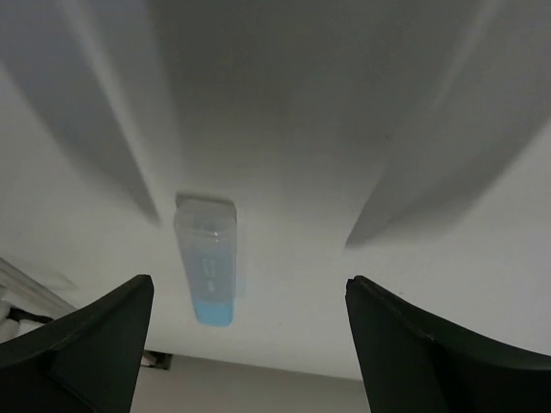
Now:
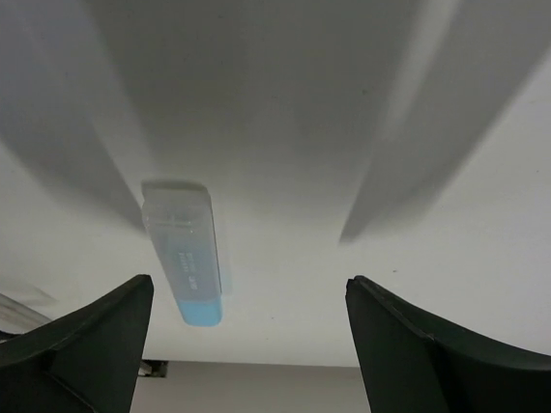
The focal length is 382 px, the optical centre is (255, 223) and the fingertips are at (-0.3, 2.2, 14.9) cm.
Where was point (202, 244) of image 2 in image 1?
[225, 252]
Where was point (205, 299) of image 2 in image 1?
[220, 301]
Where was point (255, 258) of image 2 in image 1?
[269, 265]
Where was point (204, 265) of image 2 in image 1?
[223, 271]
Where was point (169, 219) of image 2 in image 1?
[198, 228]
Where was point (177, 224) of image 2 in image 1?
[204, 233]
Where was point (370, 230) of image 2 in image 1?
[377, 241]
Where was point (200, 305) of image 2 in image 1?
[214, 306]
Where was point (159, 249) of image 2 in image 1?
[184, 254]
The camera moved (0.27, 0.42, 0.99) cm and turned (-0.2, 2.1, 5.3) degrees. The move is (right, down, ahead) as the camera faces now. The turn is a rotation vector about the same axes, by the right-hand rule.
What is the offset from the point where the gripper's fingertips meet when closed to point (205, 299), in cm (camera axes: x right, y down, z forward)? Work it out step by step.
Same point in image 1: (220, 301)
Lens distortion: small
Without the rotation = (220, 301) rotated by (0.2, -2.1, -5.3) degrees = (213, 303)
Parallax in x = 213 - 205 = 8 px, too small to triangulate
Depth by eye ≈ 19.0 cm
Right of the camera = (x - centre x) · depth / focal length = (205 - 255) · 19.0 / 382 = -2.5 cm
Down from the camera = (y - centre y) · depth / focal length = (299 - 223) · 19.0 / 382 = 3.8 cm
From the fingertips = (right, down, depth) - fingertips = (-2.5, 3.8, 19.0) - (-0.3, 2.2, 14.9) = (-2.2, 1.6, 4.1) cm
If I closed now, would that point be between the fingertips? no
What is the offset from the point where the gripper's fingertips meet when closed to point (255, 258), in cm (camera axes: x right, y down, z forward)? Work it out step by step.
Same point in image 1: (269, 265)
Lens distortion: small
Without the rotation = (269, 265) rotated by (0.2, -2.1, -5.3) degrees = (259, 263)
Parallax in y = 263 - 258 = 5 px, too small to triangulate
Depth by eye ≈ 17.7 cm
Right of the camera = (x - centre x) · depth / focal length = (255 - 255) · 17.7 / 382 = 0.0 cm
Down from the camera = (y - centre y) · depth / focal length = (258 - 223) · 17.7 / 382 = 1.6 cm
From the fingertips = (right, down, depth) - fingertips = (0.0, 1.6, 17.7) - (-0.3, 2.2, 14.9) = (0.3, -0.6, 2.8) cm
If I closed now, would that point be between the fingertips? no
